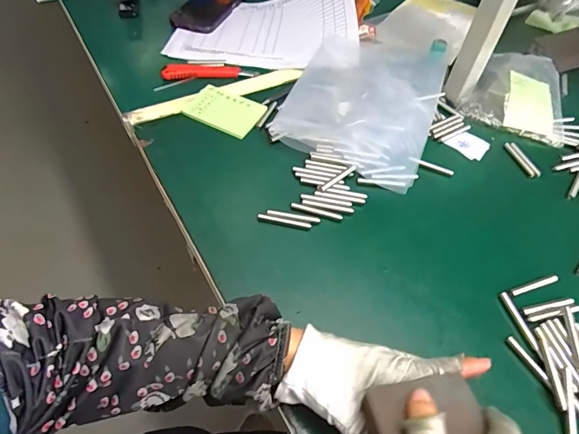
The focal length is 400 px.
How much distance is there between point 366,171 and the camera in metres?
0.49

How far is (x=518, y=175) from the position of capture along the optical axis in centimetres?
51.6

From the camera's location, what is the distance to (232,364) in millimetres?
287

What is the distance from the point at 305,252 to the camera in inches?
16.52

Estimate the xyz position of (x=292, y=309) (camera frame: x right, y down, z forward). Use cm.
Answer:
(0.3, 8.8, 37.9)

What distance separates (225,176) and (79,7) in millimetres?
529

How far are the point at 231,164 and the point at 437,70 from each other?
33.9 cm

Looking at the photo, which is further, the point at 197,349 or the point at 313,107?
the point at 313,107

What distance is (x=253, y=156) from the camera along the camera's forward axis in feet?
1.66

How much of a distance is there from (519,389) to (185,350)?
28.6 centimetres

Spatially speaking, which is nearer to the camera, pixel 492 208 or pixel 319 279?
pixel 319 279

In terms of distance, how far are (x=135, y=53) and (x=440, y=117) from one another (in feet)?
1.79

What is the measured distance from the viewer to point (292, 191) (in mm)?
467

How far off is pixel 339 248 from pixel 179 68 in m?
0.37

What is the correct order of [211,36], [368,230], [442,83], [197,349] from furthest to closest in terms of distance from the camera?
[211,36]
[442,83]
[368,230]
[197,349]

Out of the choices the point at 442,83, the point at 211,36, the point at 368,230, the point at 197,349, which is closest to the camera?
the point at 197,349

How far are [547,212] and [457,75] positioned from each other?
0.754 feet

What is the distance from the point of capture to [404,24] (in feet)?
2.33

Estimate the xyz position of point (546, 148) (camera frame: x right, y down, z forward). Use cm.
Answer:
(35.3, -9.5, 55.0)

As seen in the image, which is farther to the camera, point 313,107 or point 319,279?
point 313,107

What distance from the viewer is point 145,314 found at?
301 mm

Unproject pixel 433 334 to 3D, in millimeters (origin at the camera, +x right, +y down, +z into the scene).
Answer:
(135, 109, 372)

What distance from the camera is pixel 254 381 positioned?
29.1 centimetres
